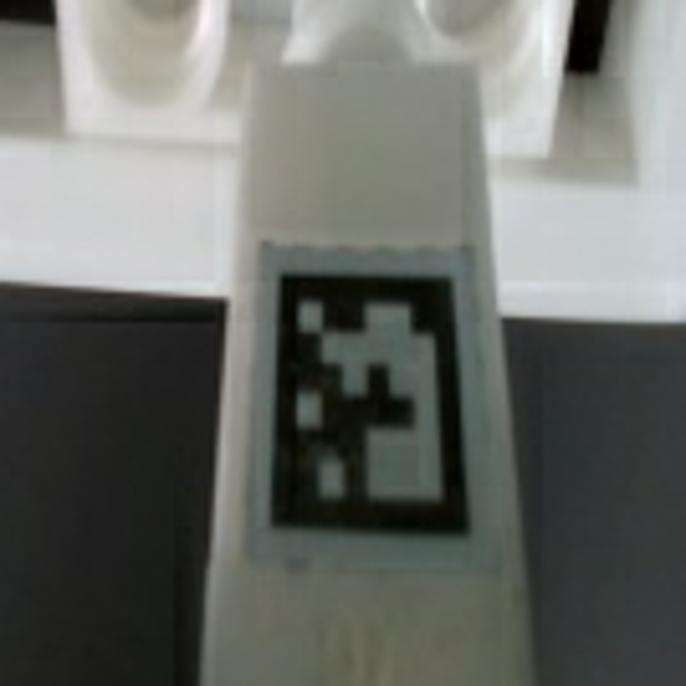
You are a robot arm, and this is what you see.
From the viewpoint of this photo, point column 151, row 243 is 17.3 cm away.
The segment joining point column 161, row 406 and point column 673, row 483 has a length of 15.2 cm.
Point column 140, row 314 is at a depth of 21.6 cm.
